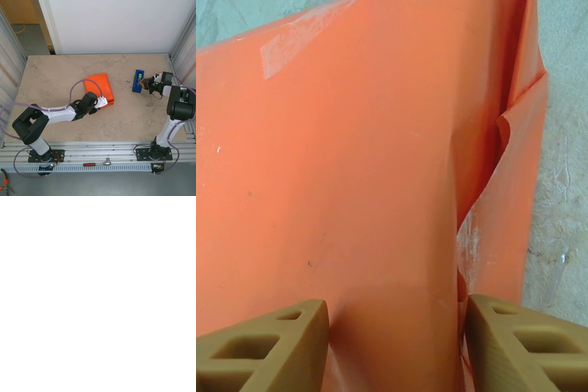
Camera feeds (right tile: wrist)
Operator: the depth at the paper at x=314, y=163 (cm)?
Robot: Roughly 10.5 cm
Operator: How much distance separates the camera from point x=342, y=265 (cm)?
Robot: Roughly 9.1 cm
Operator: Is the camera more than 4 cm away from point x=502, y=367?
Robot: Yes
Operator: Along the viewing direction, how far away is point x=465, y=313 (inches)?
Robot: Roughly 3.4 in
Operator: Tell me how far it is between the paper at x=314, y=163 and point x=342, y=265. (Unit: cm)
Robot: Roughly 3.5 cm
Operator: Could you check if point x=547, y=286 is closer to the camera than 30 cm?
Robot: Yes
